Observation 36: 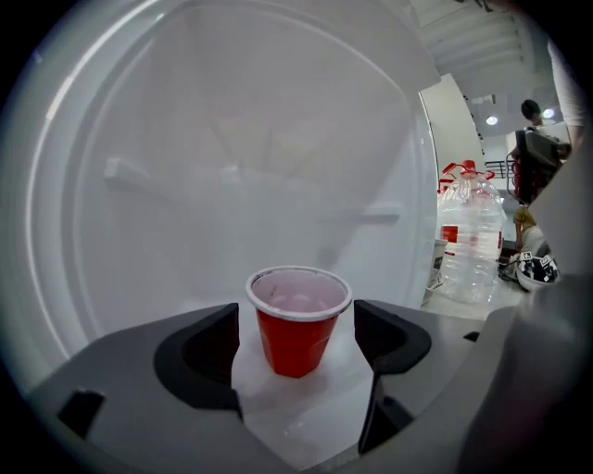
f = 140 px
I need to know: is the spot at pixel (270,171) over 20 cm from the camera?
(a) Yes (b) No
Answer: a
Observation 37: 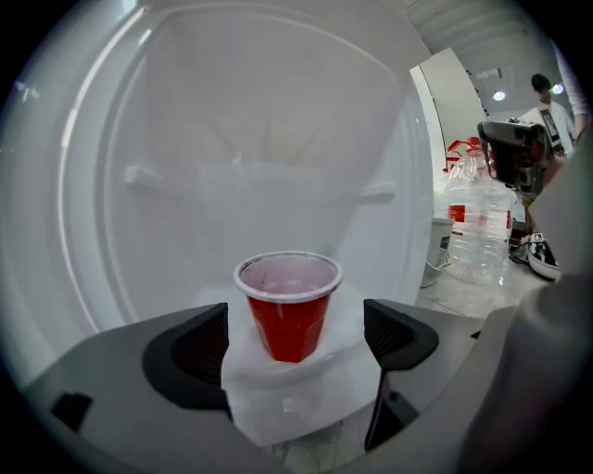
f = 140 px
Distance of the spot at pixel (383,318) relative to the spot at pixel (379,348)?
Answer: 2.6 cm
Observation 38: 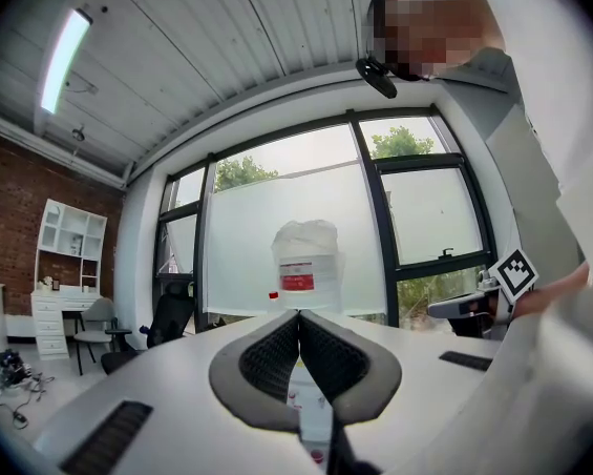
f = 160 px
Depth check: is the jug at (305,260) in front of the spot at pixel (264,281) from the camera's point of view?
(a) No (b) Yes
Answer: b
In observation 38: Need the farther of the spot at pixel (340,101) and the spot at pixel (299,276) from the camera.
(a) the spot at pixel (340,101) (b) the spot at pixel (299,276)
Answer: a
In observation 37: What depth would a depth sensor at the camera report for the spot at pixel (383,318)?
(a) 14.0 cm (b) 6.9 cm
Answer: b
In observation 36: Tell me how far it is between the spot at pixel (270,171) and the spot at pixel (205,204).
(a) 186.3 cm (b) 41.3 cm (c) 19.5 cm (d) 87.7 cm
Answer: c
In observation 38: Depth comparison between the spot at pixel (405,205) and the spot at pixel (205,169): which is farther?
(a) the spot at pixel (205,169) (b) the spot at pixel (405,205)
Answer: a
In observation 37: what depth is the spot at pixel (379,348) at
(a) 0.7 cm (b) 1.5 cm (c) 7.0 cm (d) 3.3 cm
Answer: c
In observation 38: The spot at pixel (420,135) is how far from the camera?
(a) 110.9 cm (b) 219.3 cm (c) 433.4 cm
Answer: a
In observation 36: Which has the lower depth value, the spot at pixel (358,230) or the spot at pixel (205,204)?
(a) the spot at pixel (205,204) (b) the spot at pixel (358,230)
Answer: a
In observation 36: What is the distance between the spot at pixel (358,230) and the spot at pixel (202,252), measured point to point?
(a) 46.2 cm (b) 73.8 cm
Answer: a
